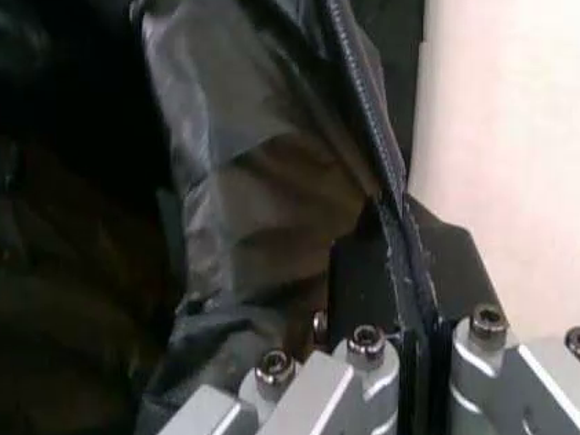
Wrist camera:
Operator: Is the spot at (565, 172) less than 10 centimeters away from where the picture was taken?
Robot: no
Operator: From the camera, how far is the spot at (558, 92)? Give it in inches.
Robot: 11.9 inches
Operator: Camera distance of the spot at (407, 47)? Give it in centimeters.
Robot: 30.8 centimeters
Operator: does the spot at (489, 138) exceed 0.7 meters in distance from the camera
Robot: no
